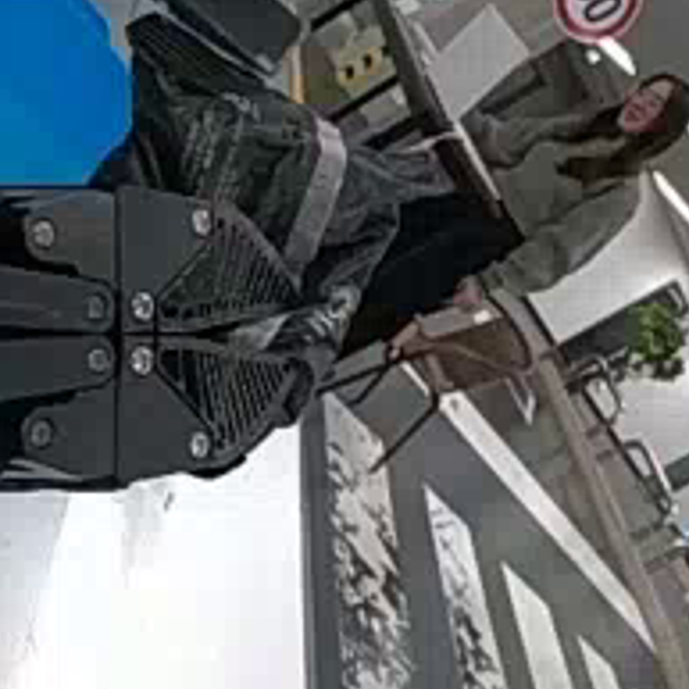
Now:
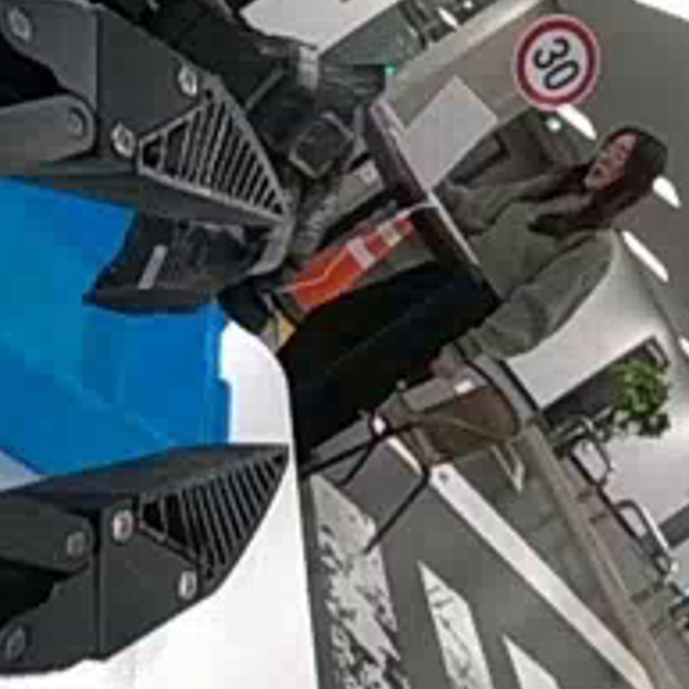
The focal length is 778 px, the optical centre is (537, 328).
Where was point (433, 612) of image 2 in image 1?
[434, 533]
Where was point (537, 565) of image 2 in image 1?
[540, 497]
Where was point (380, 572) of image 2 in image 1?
[385, 492]
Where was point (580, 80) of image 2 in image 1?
[621, 13]
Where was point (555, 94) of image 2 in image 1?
[594, 26]
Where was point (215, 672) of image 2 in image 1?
[206, 579]
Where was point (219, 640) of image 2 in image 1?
[211, 550]
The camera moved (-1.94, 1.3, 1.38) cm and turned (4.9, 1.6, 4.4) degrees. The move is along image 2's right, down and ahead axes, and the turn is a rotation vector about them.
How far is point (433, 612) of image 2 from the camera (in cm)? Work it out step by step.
Same point in image 1: (434, 533)
Lens distortion: small
With the camera's turn undone = (434, 533) rotated by (-4.9, -1.6, -4.4) degrees = (428, 615)
Disparity in x = 428 - 433 = -5 px, too small to triangulate
Depth ~ 304.8 cm
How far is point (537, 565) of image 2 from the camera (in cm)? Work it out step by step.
Same point in image 1: (540, 497)
Lens distortion: small
With the camera's turn undone = (540, 497) rotated by (-4.9, -1.6, -4.4) degrees = (534, 568)
Disparity in x = 534 - 537 = -3 px, too small to triangulate
Depth ~ 538.5 cm
